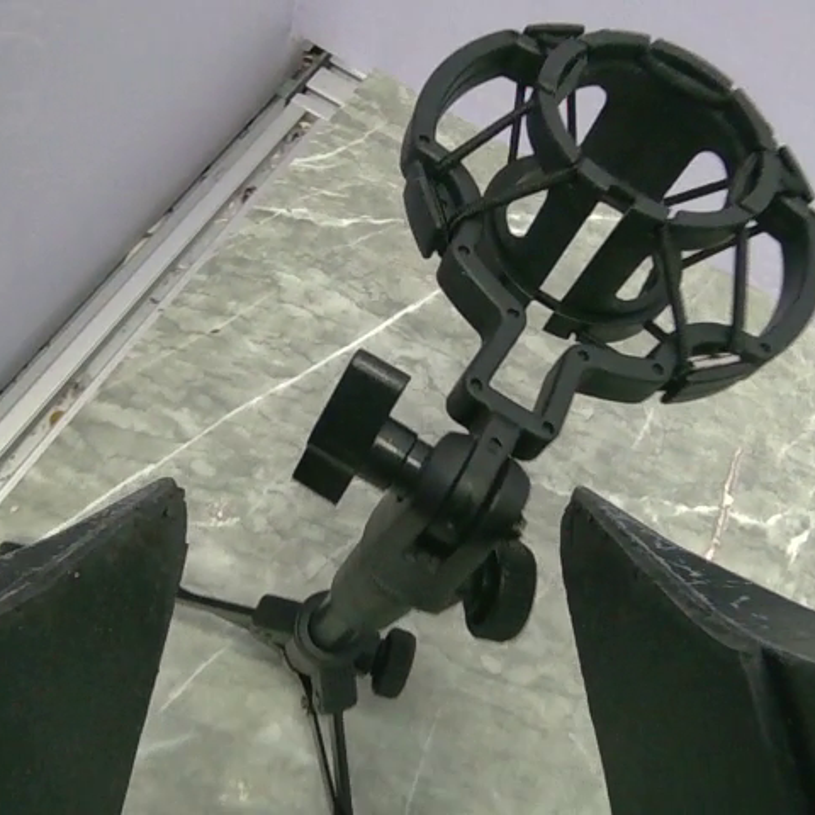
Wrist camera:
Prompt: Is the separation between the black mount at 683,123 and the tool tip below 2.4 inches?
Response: No

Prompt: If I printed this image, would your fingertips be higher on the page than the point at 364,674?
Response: Yes

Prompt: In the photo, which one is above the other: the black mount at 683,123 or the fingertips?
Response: The black mount at 683,123

